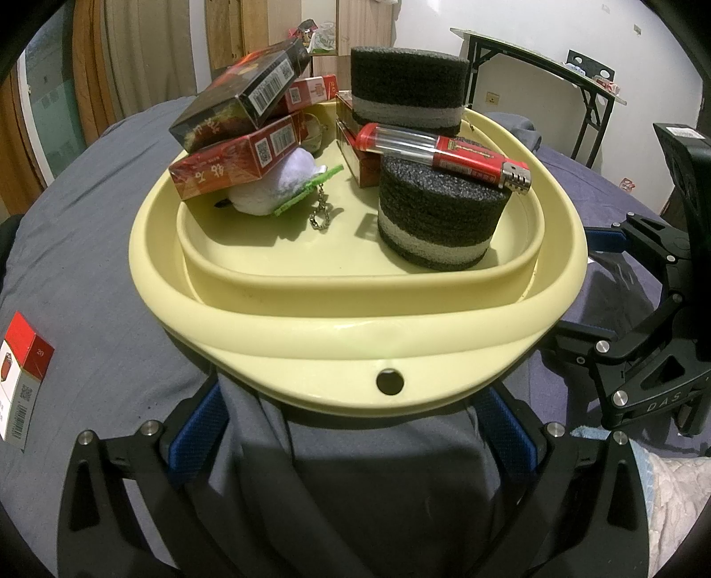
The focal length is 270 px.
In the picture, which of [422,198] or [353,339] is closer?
[353,339]

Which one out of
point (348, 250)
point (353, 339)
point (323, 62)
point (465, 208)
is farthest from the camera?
point (323, 62)

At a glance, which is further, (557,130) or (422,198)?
(557,130)

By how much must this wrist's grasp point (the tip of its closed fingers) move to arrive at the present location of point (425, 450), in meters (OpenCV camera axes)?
(0.029, 0.028, -0.038)

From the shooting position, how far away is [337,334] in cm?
7.3

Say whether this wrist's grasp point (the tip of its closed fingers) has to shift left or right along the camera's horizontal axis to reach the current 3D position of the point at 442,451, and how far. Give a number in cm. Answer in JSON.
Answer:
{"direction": "right", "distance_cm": 3.6}

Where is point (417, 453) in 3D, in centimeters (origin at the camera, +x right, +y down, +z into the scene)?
(2.5, 6.4, 9.2)

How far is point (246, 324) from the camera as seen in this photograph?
76 millimetres

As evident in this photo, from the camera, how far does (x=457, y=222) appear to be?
10.7 cm

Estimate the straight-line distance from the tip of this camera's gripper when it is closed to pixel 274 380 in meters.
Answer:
0.065

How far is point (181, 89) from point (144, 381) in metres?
1.914

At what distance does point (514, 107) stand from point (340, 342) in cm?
200.4

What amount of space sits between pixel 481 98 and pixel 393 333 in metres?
1.974

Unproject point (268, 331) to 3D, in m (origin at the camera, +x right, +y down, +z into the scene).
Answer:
(-0.024, 0.011, 0.074)

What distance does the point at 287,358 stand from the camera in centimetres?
7.2

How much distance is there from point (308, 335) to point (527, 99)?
79.23 inches

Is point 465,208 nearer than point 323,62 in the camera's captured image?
Yes

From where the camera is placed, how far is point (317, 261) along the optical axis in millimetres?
139

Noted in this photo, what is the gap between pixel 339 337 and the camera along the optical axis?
73 mm

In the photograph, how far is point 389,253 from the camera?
0.143m

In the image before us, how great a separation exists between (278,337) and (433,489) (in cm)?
8.2

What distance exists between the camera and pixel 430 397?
68 millimetres

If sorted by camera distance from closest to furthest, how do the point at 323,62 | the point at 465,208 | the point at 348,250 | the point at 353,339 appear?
1. the point at 353,339
2. the point at 465,208
3. the point at 348,250
4. the point at 323,62

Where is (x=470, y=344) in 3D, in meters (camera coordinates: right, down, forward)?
(0.034, 0.015, 0.073)

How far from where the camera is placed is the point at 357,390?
0.068 meters

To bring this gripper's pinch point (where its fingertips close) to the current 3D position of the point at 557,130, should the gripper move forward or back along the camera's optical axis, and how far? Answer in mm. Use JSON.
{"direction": "forward", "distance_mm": 1060}

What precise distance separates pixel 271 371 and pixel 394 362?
0.111ft
